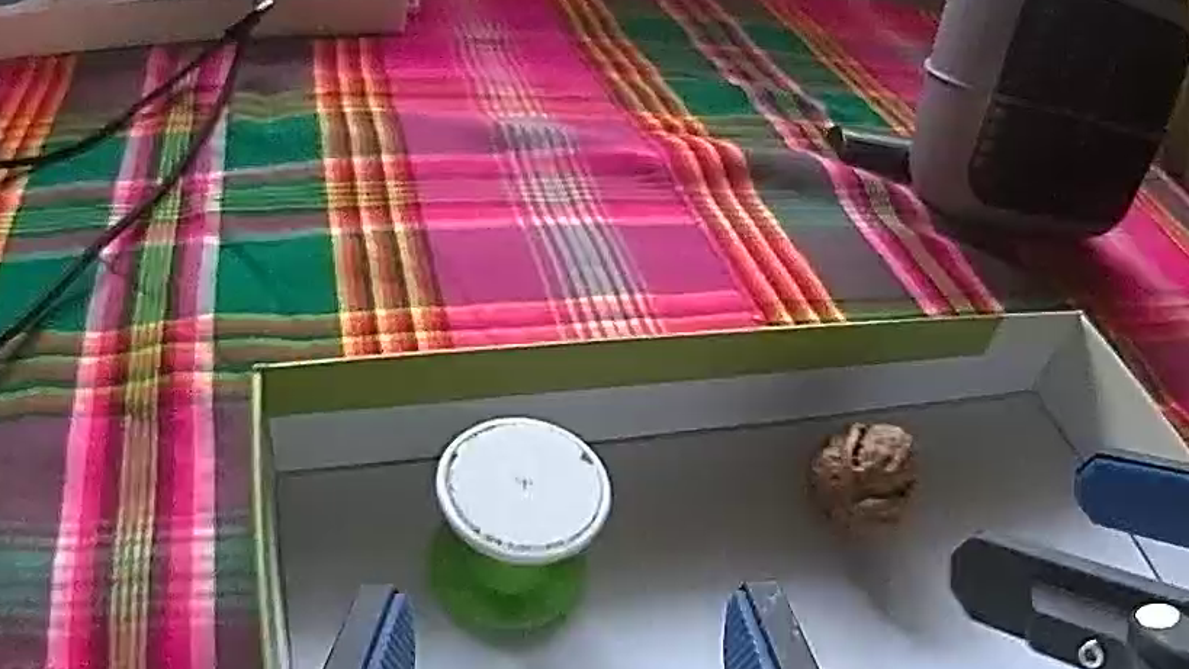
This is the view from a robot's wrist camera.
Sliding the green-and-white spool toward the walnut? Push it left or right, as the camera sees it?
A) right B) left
A)
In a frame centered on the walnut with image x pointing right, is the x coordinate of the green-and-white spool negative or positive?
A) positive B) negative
B)
